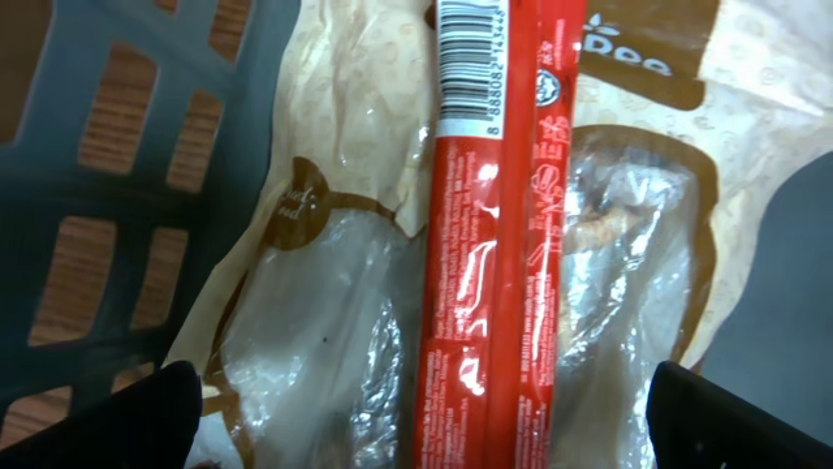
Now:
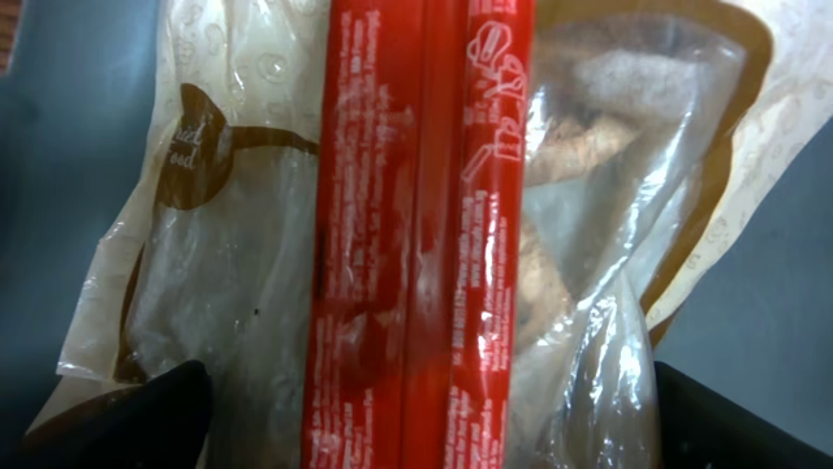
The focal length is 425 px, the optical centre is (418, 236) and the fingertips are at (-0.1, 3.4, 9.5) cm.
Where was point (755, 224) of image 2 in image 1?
[754, 288]
